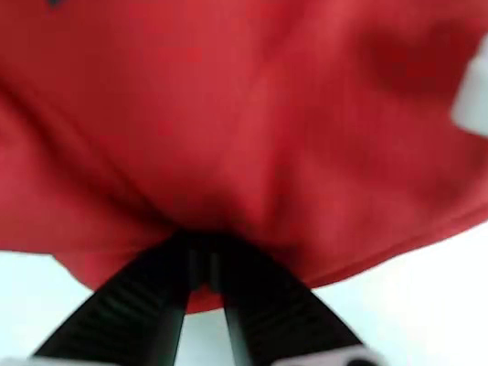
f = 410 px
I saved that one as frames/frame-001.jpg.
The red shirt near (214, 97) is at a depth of 10 centimeters.
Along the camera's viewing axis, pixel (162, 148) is 11 centimeters out.
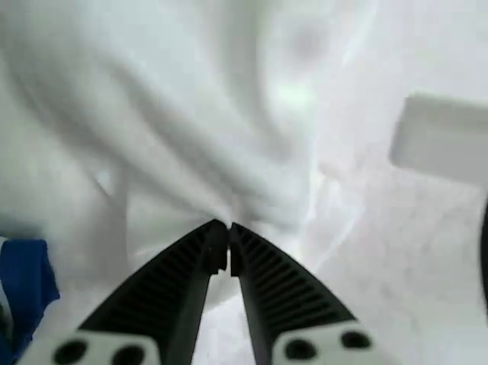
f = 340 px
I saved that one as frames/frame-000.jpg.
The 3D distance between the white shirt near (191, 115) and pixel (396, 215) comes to 12 centimeters.
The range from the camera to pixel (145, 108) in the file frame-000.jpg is 15 centimeters.
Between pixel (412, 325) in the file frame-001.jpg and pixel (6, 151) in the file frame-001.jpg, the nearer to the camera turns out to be pixel (6, 151) in the file frame-001.jpg.
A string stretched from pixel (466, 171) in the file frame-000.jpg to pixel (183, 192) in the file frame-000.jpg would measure 14 centimeters.
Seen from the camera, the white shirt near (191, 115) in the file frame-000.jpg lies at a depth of 15 centimeters.
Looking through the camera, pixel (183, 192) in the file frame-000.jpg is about 17 centimeters away.
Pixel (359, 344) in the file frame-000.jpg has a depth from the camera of 8 centimeters.
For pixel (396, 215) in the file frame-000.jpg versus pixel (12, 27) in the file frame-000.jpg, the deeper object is pixel (396, 215) in the file frame-000.jpg.
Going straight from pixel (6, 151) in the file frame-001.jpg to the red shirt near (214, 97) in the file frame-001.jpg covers 6 centimeters.
